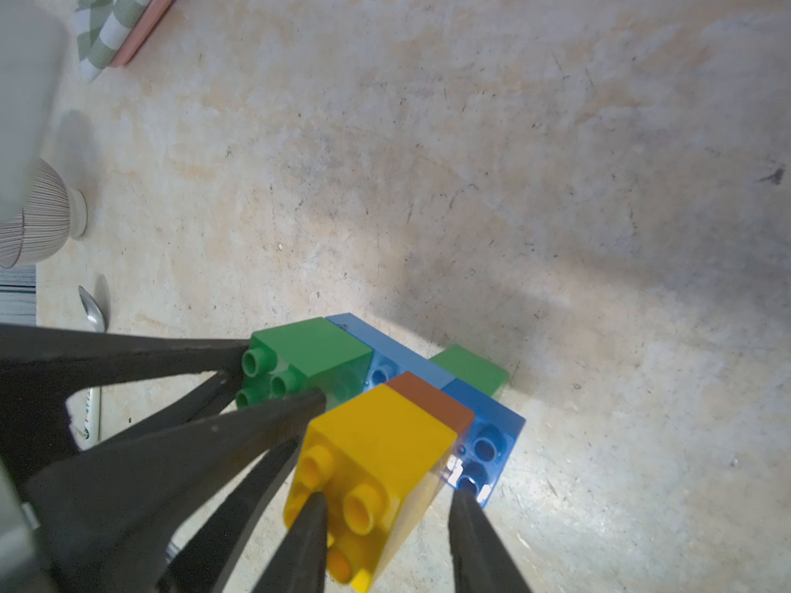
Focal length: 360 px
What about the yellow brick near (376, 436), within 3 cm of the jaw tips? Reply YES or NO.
YES
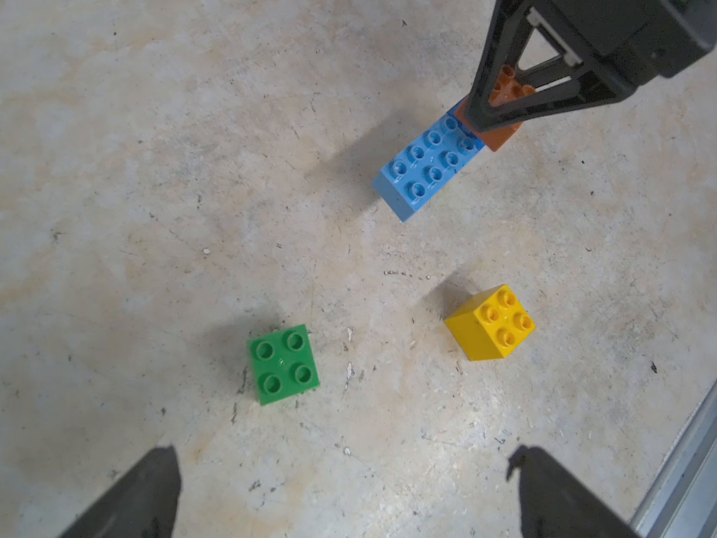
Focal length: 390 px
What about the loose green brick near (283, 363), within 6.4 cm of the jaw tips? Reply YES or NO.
NO
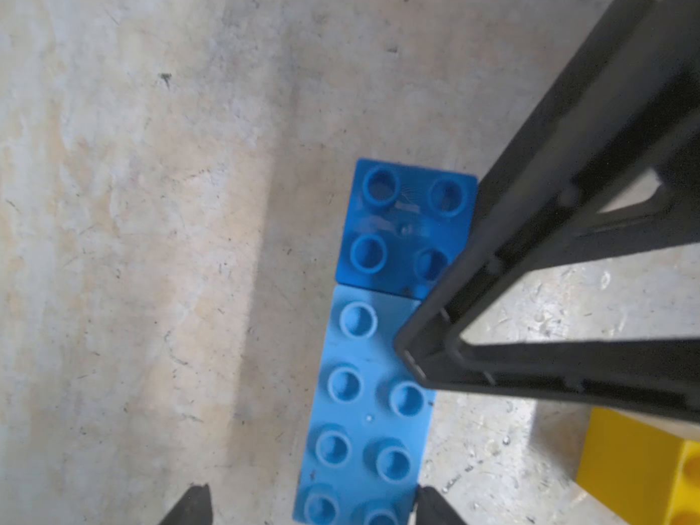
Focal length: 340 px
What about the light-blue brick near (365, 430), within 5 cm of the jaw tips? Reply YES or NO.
YES
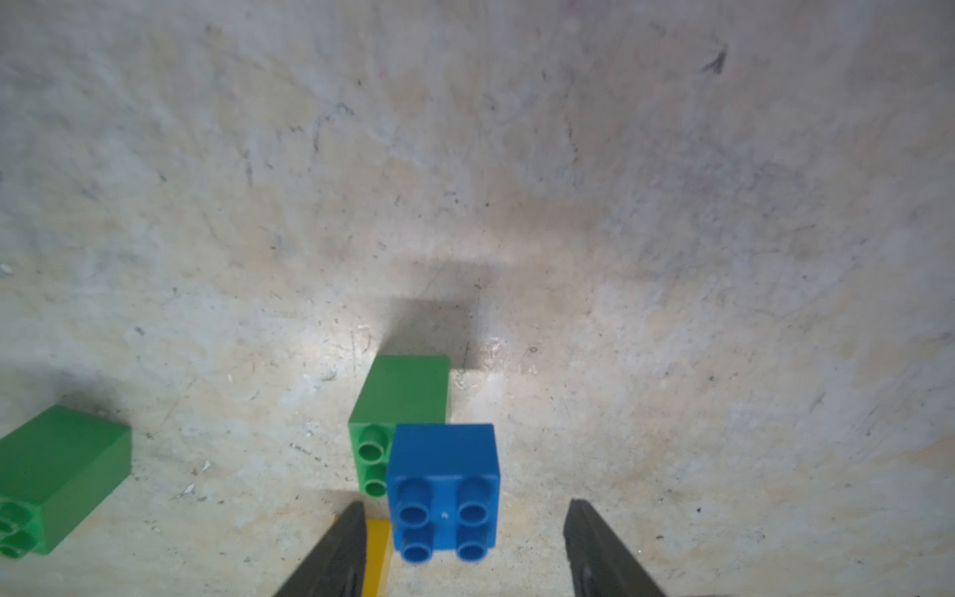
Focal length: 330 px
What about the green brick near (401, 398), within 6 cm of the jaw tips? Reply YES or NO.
YES
